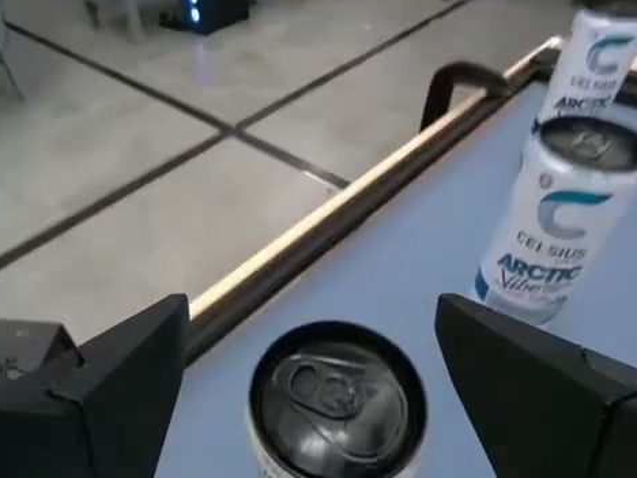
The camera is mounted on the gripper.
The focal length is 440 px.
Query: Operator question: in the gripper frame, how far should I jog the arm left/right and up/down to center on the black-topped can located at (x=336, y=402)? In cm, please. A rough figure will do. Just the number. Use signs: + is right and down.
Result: 1, 4
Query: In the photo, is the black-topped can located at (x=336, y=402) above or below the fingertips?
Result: Below
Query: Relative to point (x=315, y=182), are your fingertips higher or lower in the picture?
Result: Lower
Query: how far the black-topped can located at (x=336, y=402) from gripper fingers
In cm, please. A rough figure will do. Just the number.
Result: 5
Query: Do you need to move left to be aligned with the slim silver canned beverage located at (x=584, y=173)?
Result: No
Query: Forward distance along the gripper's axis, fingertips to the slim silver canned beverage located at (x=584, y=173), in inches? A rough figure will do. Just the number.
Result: 5
